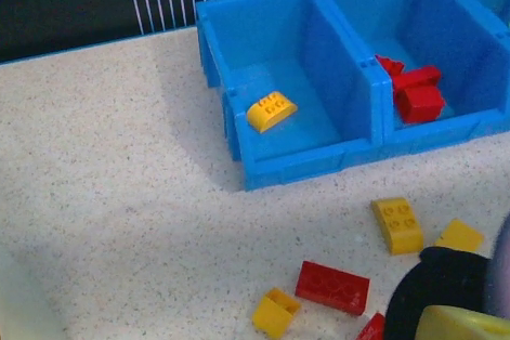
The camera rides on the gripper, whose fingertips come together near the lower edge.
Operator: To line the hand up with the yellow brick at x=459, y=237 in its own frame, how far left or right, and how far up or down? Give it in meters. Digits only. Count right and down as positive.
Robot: 0.247, 0.167
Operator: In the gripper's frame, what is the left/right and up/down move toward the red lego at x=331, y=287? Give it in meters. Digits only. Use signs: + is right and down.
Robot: 0.122, 0.208
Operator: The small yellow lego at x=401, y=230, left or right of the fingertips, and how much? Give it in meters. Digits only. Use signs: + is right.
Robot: 0.200
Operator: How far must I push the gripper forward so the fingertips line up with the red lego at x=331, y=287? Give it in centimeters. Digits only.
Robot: 24.3
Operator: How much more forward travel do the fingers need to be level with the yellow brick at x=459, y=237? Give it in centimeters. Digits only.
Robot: 26.8
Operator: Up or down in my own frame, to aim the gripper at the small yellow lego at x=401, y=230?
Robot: down
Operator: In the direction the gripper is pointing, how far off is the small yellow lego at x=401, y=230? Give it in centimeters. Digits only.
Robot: 29.0
